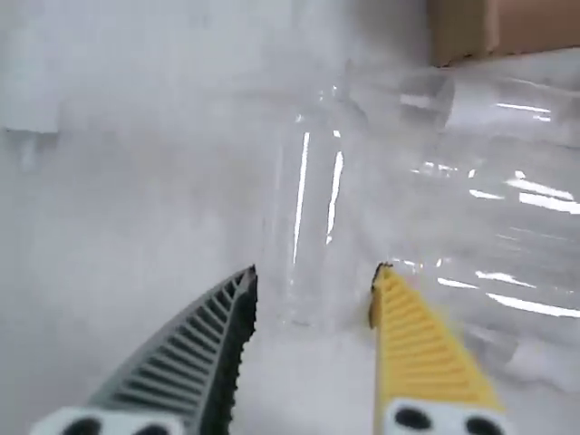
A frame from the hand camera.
(1) How far away from the viewer does the bottle at x=313, y=200 sit?
[1] 11.8in [2] 7.7in
Solution: 2
(2) Tell me the distance from the camera to pixel x=435, y=274.
[1] 24.1in [2] 7.9in [3] 16.6in [4] 11.4in
Solution: 2
(3) what is distance of pixel x=401, y=200 to the camera
[1] 4.0in [2] 7.6in
Solution: 2
(4) the depth at pixel x=487, y=340?
[1] 14.7in [2] 2.5in [3] 4.5in [4] 8.1in
Solution: 4
(5) Tell me how far into the scene pixel x=129, y=85 sits, measured from the camera.
[1] 7.4in [2] 12.6in
Solution: 1
